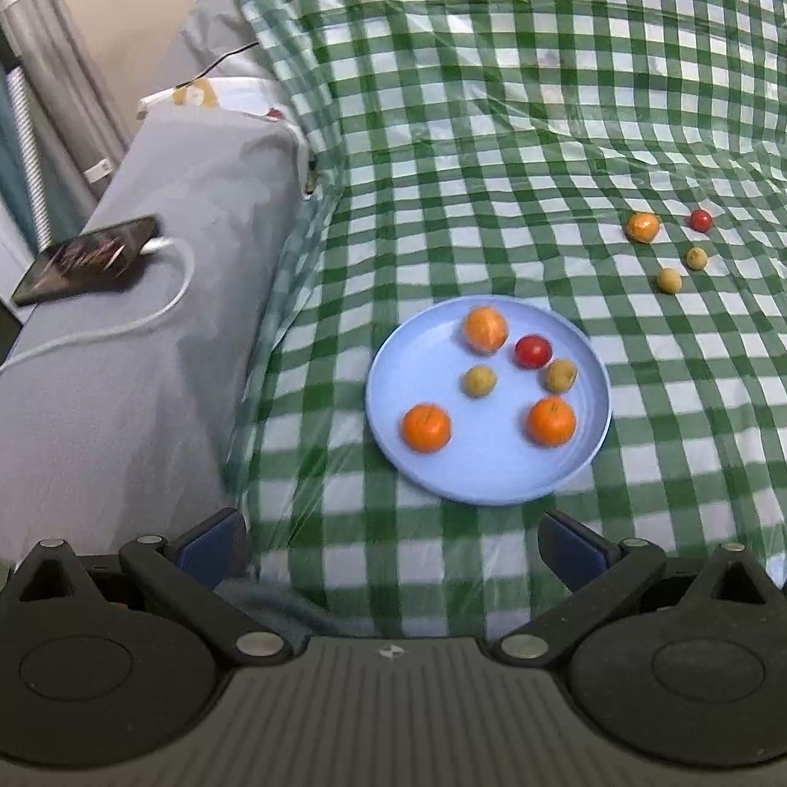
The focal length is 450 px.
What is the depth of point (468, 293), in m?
0.428
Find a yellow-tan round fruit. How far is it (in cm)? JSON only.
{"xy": [479, 381], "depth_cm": 35.8}
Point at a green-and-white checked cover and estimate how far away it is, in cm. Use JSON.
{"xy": [490, 146], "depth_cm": 55.1}
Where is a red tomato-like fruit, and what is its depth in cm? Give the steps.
Position in the image: (533, 351)
Endpoints: (514, 352), (552, 352)
Apparent size = 552 - 514 = 38 px
True size: about 3.3 cm
Depth = focal length * true size / apparent size = 450 * 3.3 / 38 = 39.1 cm
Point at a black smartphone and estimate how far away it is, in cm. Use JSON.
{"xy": [96, 261], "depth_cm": 28.1}
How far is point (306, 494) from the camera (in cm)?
34.0
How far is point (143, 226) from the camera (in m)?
0.294
